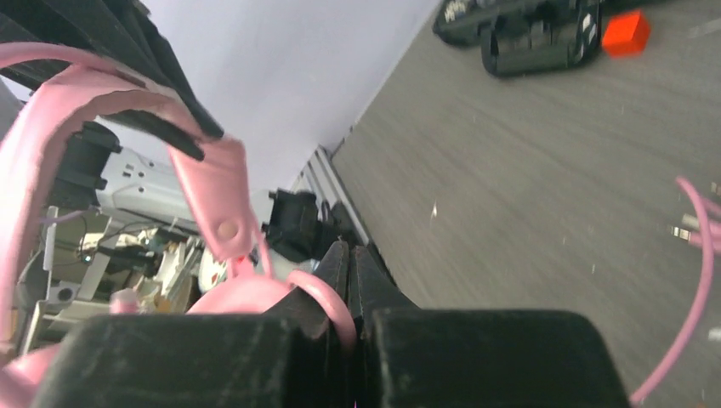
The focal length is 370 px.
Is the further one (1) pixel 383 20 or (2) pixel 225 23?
(1) pixel 383 20

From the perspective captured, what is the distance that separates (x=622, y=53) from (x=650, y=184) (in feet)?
0.443

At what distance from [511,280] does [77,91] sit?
13.76 inches

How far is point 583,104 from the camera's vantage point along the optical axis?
0.355 m

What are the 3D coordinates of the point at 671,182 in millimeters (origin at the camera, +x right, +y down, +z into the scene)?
(239, -20, 276)

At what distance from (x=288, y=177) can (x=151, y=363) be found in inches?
32.16

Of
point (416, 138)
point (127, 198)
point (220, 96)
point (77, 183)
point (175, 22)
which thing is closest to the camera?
point (77, 183)

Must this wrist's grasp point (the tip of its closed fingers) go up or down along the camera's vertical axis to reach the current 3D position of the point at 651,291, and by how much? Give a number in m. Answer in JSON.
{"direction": "down", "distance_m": 0.041}

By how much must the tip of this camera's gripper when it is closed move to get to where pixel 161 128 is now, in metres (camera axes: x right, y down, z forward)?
(-0.089, -0.056, 0.023)

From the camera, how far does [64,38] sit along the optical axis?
6.15 inches

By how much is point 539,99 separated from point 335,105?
45.5 centimetres

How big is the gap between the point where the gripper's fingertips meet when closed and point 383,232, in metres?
0.383

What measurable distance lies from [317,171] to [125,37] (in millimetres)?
617

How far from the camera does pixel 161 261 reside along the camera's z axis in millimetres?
1372

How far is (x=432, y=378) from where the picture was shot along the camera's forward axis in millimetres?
31

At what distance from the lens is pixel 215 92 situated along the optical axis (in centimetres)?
68.1

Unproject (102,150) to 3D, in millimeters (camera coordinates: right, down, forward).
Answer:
(-284, -65, 408)

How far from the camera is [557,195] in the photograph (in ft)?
1.128

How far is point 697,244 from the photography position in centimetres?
25.1

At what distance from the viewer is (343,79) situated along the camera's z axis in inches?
29.26

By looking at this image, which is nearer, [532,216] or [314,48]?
[532,216]

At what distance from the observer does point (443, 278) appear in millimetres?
416

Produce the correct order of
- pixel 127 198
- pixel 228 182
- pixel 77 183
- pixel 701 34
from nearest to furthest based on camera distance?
pixel 228 182 < pixel 701 34 < pixel 77 183 < pixel 127 198

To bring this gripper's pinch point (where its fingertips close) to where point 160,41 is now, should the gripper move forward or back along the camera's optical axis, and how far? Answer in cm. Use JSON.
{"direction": "forward", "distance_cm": 5.0}

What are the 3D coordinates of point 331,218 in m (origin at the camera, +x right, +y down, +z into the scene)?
(-0.043, 0.018, 0.637)

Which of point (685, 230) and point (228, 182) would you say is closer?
point (228, 182)

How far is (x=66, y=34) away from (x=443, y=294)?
1.233 ft
